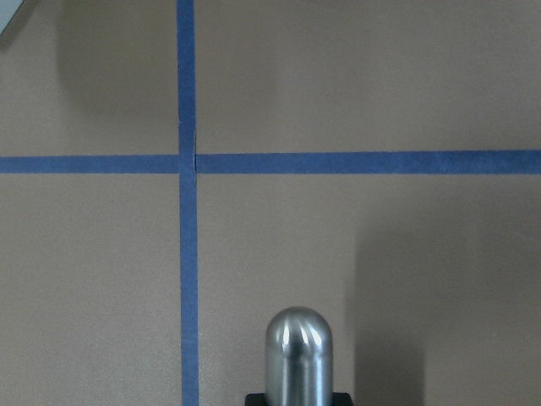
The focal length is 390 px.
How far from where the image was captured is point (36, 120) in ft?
0.74

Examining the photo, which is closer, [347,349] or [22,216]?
[347,349]

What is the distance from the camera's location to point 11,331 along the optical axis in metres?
0.24

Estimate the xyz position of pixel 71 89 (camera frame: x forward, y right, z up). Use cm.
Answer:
(21.7, -11.0, 6.4)

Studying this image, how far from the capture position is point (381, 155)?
6.81 inches

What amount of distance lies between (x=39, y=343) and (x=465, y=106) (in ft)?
0.86

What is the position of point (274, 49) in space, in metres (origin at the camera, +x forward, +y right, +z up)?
(0.183, 0.002, 0.073)

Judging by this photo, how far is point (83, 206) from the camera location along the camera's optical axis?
0.721 feet

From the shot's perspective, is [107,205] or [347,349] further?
[107,205]

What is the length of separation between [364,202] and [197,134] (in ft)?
0.29

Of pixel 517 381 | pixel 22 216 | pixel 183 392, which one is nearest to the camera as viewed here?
pixel 517 381

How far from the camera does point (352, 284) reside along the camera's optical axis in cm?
18.1

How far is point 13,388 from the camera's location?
0.803 feet

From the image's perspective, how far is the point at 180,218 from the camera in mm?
203

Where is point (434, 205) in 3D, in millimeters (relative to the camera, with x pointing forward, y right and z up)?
(168, 70, 0)

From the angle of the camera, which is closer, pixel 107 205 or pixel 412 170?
pixel 412 170

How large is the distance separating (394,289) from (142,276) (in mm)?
130

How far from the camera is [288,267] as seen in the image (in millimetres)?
189

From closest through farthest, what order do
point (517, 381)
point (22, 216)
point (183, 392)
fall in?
point (517, 381)
point (183, 392)
point (22, 216)

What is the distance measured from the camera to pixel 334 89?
0.18 m

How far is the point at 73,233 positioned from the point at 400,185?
17.7cm

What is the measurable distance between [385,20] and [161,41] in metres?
0.11

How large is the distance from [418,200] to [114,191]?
0.509ft
